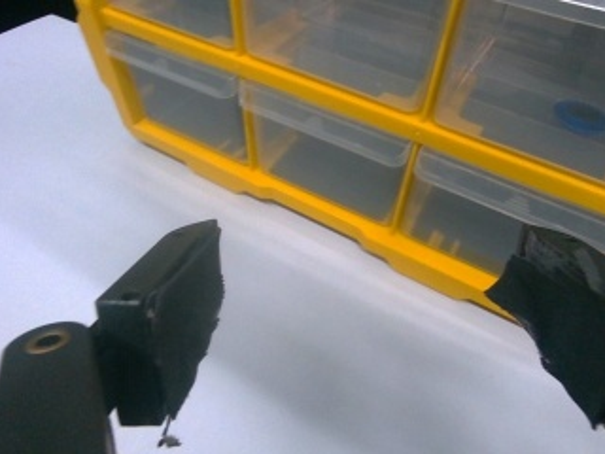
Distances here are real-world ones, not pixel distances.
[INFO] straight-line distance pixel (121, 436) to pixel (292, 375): 98 mm
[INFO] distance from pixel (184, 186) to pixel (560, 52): 282 mm
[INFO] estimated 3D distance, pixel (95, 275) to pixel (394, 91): 235 mm
